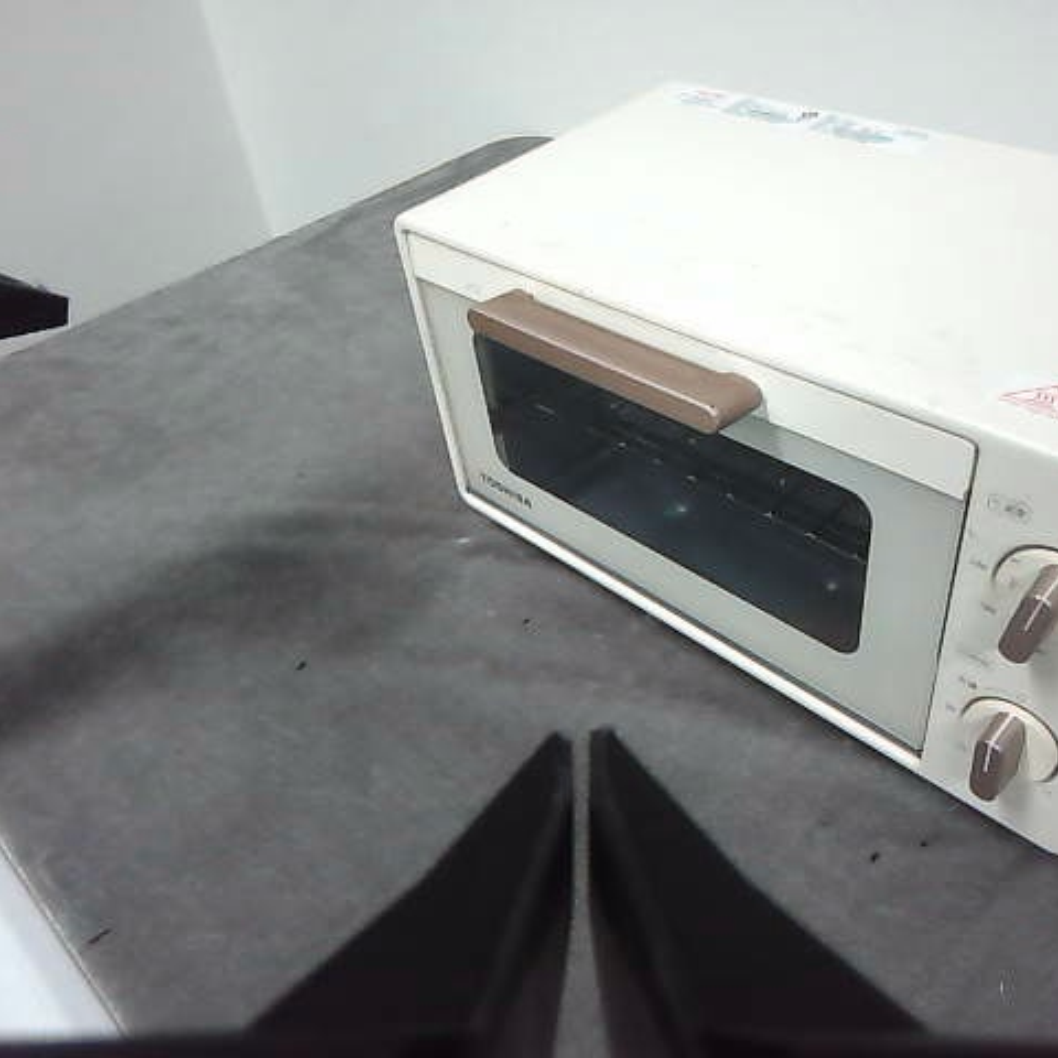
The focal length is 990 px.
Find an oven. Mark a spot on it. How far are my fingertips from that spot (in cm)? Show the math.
Where the fingertips would meet: pixel (583, 764), depth: about 12.3 cm
Oven: pixel (843, 419), depth: about 34.3 cm
Forward = object depth - fingertip depth = 34.3 - 12.3 = 22.0 cm
Right of the fingertips: about 9.1 cm
Down from the fingertips: about -6.6 cm
Total distance = sqrt(forward^2 + right^2 + down^2) = sqrt(22.0^2 + 9.1^2 + (-6.6)^2) = 24.7 cm
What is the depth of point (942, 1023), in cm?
36.8
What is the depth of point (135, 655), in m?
0.554
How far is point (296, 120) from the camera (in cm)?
140.8
